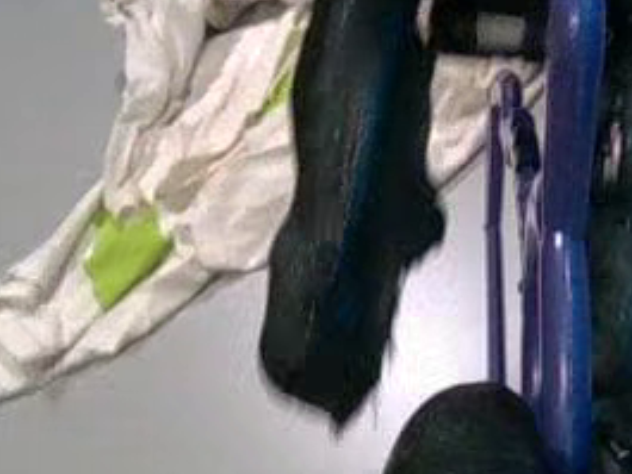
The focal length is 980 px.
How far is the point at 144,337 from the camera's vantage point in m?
0.507

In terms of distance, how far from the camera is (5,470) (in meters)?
0.509

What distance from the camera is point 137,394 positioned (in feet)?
1.593

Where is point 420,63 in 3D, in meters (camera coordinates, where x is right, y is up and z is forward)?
(0.016, 0.026, 0.148)

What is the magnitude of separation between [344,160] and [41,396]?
0.434 metres

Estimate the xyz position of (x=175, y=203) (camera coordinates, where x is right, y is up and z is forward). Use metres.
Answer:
(-0.074, 0.016, 0.538)

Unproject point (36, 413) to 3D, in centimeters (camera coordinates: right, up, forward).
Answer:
(-14.5, -9.4, 52.3)

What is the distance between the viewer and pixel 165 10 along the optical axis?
619mm

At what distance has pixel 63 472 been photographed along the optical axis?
482 mm

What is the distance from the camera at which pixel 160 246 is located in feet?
1.727

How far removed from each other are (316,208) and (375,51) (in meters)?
0.026

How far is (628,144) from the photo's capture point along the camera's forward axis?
0.121 m

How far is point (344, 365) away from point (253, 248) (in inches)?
14.34

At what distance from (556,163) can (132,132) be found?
0.510 meters

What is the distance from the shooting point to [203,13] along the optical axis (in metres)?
0.639

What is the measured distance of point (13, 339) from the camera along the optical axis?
1.809ft
